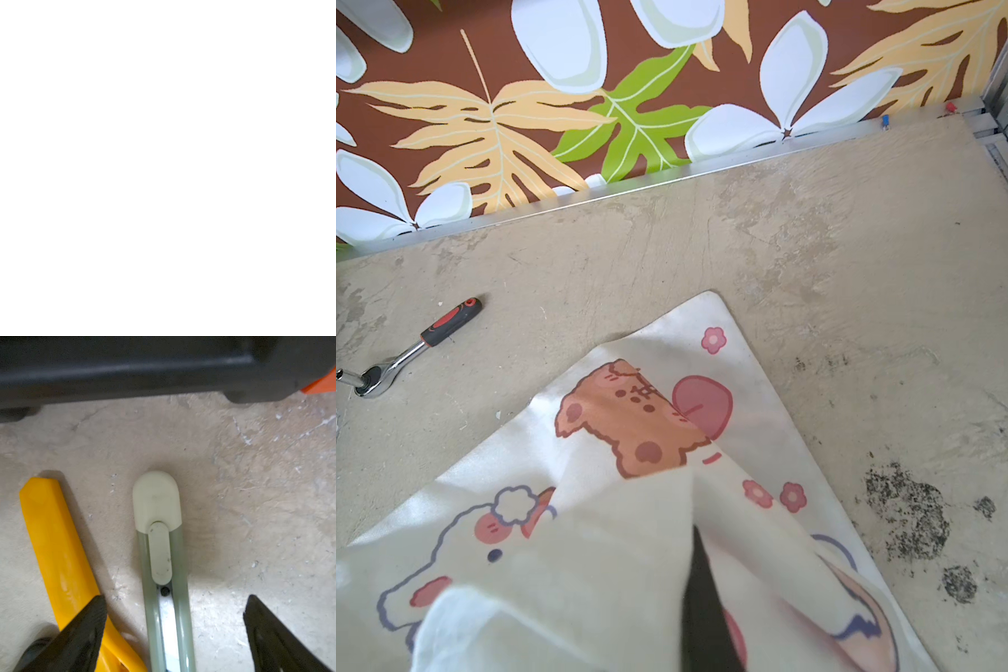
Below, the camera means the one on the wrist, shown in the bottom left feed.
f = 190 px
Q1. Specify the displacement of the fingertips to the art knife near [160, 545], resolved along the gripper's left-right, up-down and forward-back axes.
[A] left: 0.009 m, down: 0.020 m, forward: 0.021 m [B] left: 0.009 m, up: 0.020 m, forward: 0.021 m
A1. [B] left: 0.009 m, up: 0.020 m, forward: 0.021 m

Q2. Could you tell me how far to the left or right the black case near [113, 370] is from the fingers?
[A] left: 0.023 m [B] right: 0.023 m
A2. [A] left: 0.023 m

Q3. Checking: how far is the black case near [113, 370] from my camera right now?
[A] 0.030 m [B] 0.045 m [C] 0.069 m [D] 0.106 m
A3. [C] 0.069 m

